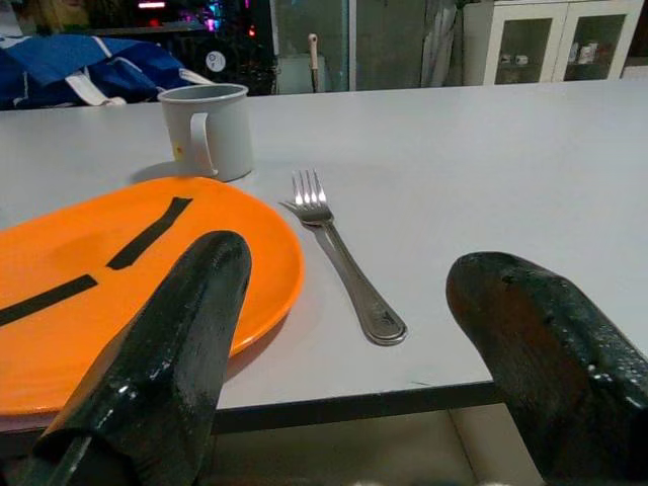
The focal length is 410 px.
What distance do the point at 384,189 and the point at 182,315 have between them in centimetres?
31.8

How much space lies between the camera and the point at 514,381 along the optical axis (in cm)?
7.7

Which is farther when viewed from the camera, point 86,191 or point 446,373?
point 86,191

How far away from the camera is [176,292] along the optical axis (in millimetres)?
69

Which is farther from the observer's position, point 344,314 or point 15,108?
point 15,108

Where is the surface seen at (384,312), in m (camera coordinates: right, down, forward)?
(0.031, 0.039, 0.219)

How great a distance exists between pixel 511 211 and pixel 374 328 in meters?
0.179

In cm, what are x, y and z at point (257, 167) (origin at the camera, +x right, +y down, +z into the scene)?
(-7.1, -7.6, 43.0)

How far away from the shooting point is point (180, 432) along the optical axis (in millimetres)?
62

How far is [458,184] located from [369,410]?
251 millimetres

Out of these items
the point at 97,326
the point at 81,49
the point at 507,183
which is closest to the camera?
the point at 97,326

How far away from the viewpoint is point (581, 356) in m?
0.061

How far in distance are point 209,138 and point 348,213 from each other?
14.7cm

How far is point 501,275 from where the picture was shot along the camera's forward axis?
80 mm

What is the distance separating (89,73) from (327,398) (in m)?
0.877

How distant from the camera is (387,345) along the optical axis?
19.9 centimetres

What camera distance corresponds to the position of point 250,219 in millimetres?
305

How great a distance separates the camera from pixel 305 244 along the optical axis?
288 millimetres

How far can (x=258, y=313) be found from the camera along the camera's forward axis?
21.0 cm

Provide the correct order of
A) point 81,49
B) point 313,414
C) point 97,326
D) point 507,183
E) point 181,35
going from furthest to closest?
point 181,35
point 81,49
point 507,183
point 97,326
point 313,414

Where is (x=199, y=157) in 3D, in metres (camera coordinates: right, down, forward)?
(-0.111, -0.074, 0.365)

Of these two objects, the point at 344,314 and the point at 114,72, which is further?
the point at 114,72

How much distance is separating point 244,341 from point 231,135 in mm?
245
